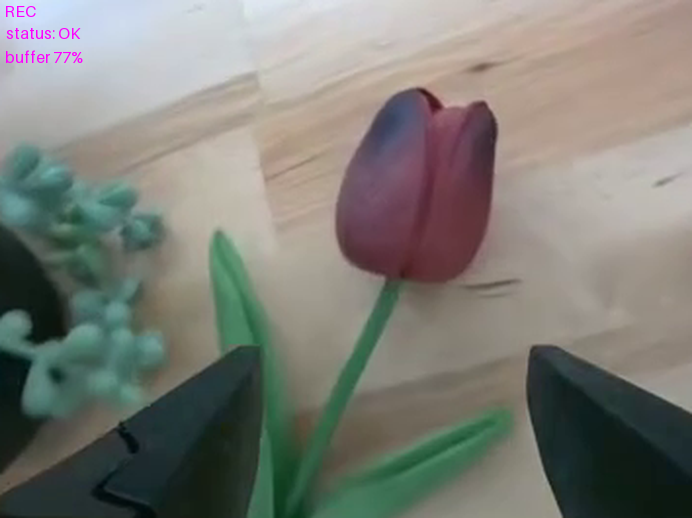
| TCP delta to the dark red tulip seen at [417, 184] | right 0.4 cm / up 2.3 cm / forward 4.6 cm |
